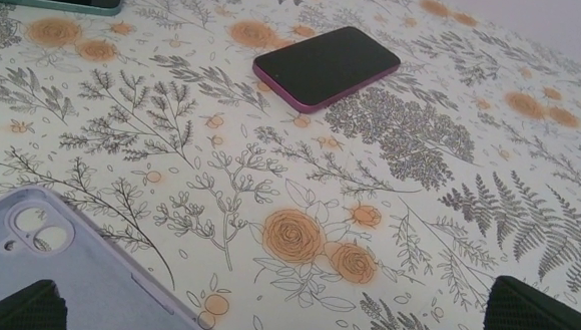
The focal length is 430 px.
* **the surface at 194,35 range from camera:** 38 cm
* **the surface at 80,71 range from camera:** 32 cm
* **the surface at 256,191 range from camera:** 29 cm
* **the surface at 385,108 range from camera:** 38 cm
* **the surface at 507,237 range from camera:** 31 cm
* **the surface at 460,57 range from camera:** 47 cm
